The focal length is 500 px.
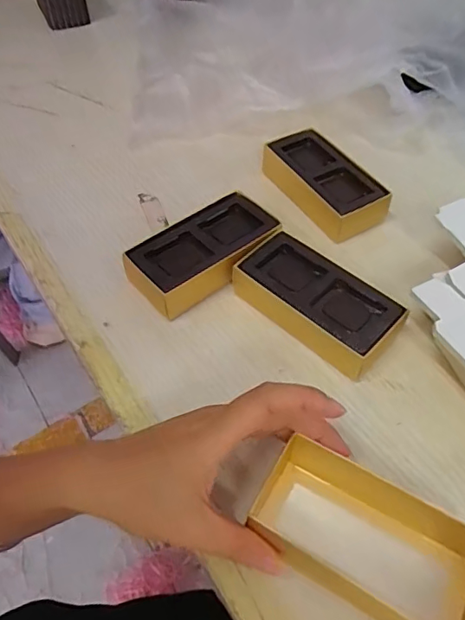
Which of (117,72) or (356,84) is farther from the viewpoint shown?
(117,72)

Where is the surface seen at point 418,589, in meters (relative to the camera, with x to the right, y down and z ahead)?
(0.097, 0.146, 0.264)

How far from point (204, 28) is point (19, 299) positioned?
766 millimetres

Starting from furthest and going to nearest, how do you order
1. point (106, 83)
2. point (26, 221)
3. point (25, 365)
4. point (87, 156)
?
point (25, 365)
point (106, 83)
point (87, 156)
point (26, 221)

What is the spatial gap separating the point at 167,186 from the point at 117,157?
0.07 m

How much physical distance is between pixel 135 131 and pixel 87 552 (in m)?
0.79

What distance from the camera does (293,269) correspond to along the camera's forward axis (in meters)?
0.37

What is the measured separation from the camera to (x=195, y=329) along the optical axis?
368mm

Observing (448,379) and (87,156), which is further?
(87,156)

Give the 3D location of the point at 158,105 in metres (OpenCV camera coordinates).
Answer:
(-0.077, -0.213, 0.513)

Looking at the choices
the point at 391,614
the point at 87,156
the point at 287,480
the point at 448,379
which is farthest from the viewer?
the point at 87,156

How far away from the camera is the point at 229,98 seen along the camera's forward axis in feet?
1.62

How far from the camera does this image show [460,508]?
0.951 ft

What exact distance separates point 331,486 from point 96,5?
858 mm

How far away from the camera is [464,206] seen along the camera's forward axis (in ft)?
1.25

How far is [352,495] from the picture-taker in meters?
0.29

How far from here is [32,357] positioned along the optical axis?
47.27 inches

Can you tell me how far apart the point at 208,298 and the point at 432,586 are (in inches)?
9.07

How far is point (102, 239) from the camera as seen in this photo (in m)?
0.43

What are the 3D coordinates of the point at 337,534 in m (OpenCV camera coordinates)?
(0.059, 0.127, 0.285)

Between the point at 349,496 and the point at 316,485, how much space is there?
2.0 centimetres

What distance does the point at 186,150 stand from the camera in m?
0.51
